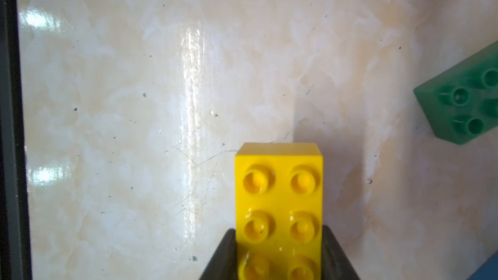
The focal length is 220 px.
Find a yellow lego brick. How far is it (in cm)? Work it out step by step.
Location: (279, 170)
Endpoints: (236, 216), (321, 217)
Apparent size = sqrt((321 - 236)^2 + (217 - 216)^2) = 85 px
Real size: about 3.1 cm
Depth = focal length * real size / apparent size = 220 * 3.1 / 85 = 8.0 cm
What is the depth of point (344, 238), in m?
0.14
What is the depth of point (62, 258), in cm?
15.4
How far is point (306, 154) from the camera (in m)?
0.08
